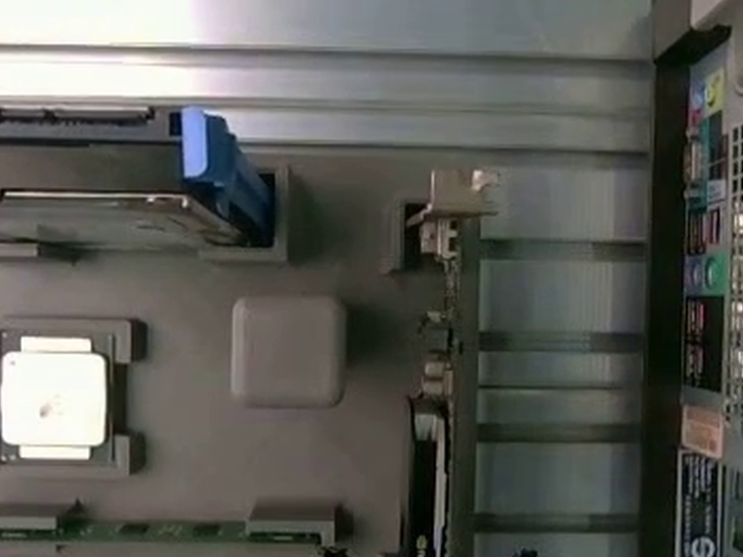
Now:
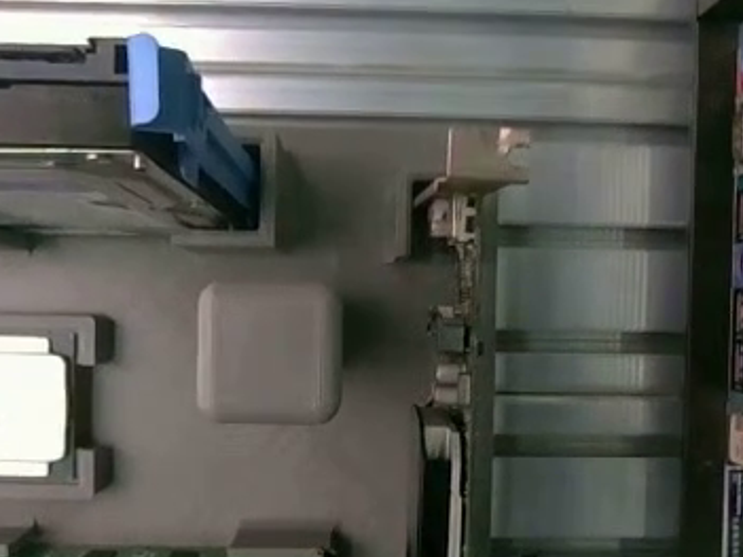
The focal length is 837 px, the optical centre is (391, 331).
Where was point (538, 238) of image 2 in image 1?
[517, 251]
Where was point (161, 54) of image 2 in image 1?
[208, 121]
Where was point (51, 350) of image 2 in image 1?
[93, 350]
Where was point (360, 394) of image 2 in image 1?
[361, 387]
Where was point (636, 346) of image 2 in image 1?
[602, 345]
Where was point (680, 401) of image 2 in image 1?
[640, 393]
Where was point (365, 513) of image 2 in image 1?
[364, 491]
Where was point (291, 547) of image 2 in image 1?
[300, 520]
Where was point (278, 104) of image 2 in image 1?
[289, 135]
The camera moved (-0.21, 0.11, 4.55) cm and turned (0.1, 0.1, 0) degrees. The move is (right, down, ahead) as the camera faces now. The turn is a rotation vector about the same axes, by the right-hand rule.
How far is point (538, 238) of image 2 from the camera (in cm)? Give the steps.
Same point in image 1: (517, 251)
Lens distortion: small
Corrected for the turn = (517, 251) rotated by (-0.1, -0.1, 0) degrees = (515, 252)
Shift in x = 515 - 538 = -23 px
Pixels from centre = 515 - 391 = 124 px
Depth = (focal length × move right - pixels from centre × move ahead) / shift = (837 × (-0.21) - 124 × 4.55) / (-23) = (-175.77 - 564.2) / (-23) = -739.97 / (-23) = 32.2 cm
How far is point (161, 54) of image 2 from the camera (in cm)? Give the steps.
Same point in image 1: (208, 121)
Lens distortion: small
Corrected for the turn = (208, 121) rotated by (-0.1, -0.1, 0) degrees = (207, 122)
Shift in y = 122 - 54 = 68 px
Pixels from centre = 122 - 331 = -209 px
Depth = (focal length × move down - pixels from centre × move ahead) / shift = (837 × 0.11 - (-209) × 4.55) / 68 = (92.07 - (-950.95)) / 68 = 1043.02 / 68 = 15.3 cm
